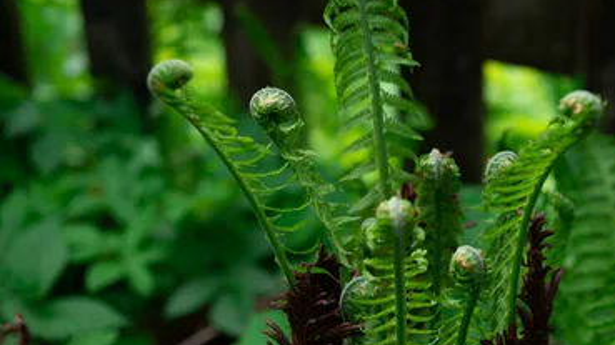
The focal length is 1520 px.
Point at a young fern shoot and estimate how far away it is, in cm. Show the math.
Location: (524, 195)
Edge pixels: (489, 329), (572, 92)
Size in the image = √((572 - 489)² + (329 - 92)²) = 251 px
Actual size ≈ 20.0 cm
Distance = focal length × actual size / size in the image = 1520 × 20.0 / 251 = 121.1 cm
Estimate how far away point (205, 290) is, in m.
1.794
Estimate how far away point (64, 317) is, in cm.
165.0
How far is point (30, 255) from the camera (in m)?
1.701
